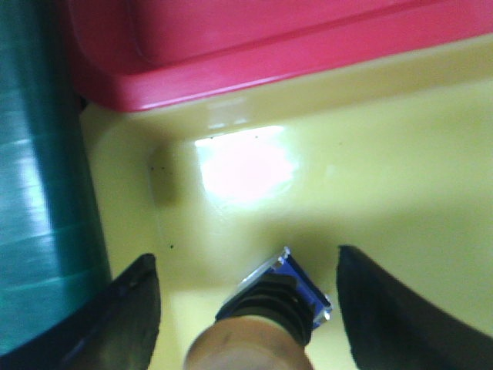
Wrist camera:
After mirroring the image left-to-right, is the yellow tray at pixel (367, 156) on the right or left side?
left
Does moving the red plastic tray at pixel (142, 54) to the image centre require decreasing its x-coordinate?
no
